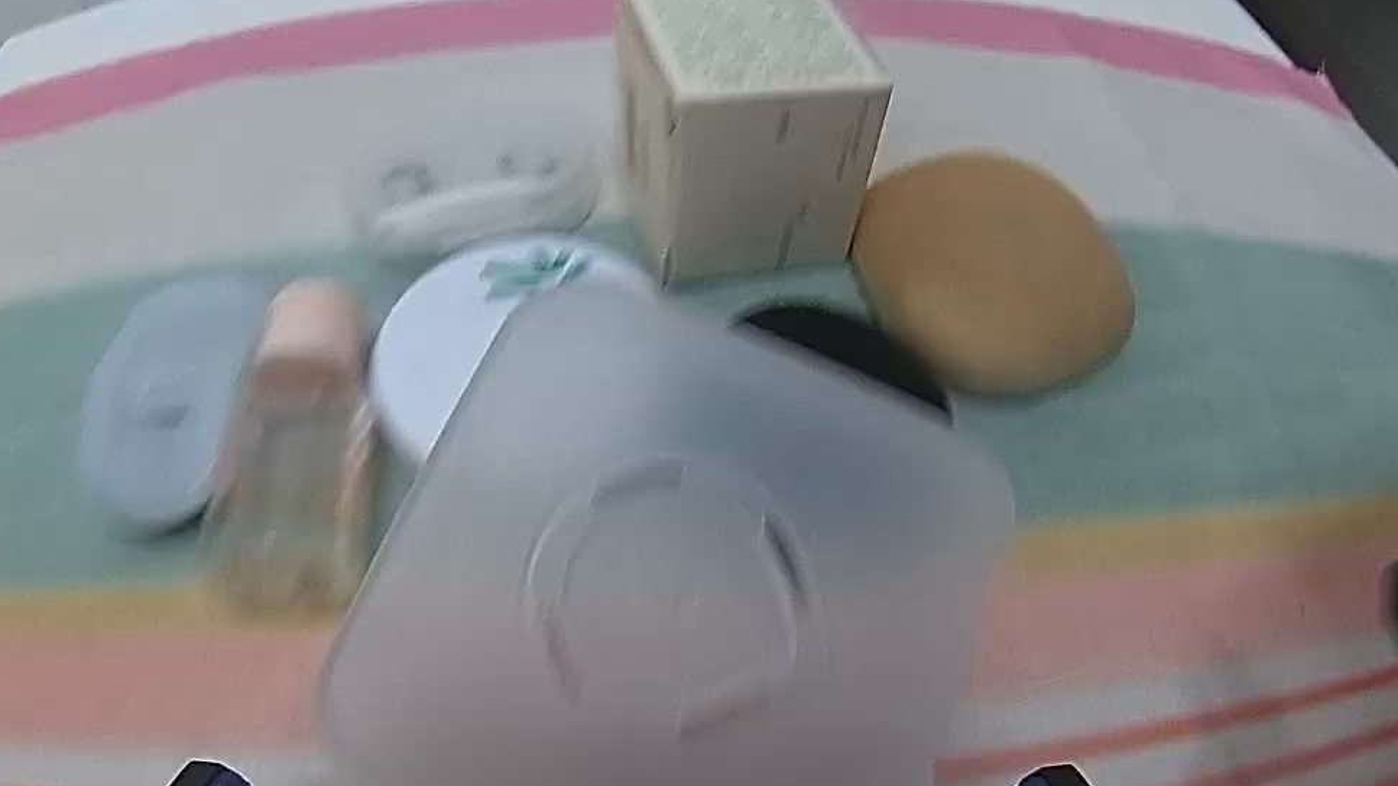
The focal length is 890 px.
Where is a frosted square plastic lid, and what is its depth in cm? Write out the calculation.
Location: (662, 635)
Edges: (406, 502), (944, 738)
Size in pixels = √((944 − 406)² + (738 − 502)²) = 587 px
Actual size ≈ 7.9 cm
Distance = focal length × actual size / size in pixels = 890 × 7.9 / 587 = 12.0 cm
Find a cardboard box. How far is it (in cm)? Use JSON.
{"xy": [751, 93], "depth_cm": 13.9}
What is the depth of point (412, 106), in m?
0.214
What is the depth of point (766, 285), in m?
0.180
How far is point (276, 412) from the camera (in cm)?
15.2
